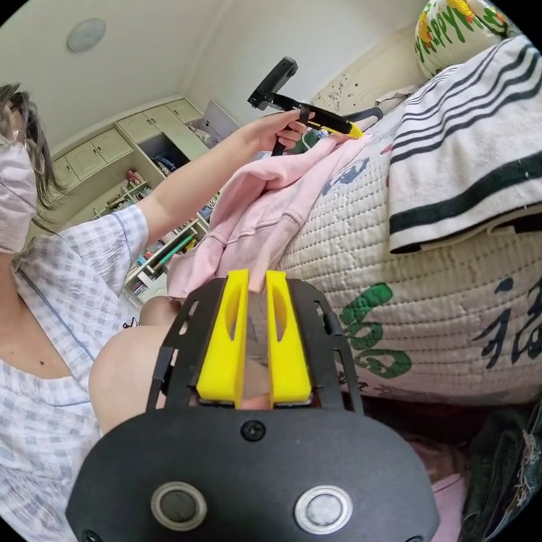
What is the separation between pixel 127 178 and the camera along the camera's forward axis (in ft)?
7.93

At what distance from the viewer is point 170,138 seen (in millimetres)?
2290

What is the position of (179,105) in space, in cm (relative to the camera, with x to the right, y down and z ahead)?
(-146.0, -274.3, 242.0)

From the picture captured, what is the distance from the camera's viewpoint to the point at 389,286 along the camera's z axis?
0.13 meters

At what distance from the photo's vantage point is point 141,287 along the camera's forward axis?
2.05 m

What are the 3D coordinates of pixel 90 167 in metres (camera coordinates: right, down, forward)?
(-2.279, -1.349, 1.707)

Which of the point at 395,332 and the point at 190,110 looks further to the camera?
the point at 190,110

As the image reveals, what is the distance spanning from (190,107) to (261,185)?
369.7 cm

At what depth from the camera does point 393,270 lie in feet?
0.42

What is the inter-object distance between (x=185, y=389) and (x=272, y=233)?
173 mm

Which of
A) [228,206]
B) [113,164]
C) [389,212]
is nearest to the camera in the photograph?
[389,212]

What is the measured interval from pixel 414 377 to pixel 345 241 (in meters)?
0.14

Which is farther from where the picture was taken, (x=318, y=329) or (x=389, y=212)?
(x=389, y=212)

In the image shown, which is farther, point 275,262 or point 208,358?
point 275,262

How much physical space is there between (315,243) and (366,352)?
110 millimetres

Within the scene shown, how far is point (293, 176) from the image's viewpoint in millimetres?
288

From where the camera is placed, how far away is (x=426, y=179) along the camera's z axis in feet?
0.34

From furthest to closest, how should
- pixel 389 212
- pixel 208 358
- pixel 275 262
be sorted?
pixel 275 262 > pixel 389 212 > pixel 208 358

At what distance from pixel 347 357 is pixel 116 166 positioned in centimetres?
322.7

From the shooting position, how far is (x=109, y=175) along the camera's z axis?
203.0 centimetres

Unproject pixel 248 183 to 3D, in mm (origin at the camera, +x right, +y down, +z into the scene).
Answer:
(-31, -129, 279)

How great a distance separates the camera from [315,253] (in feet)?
0.59

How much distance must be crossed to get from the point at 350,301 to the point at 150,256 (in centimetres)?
253.6
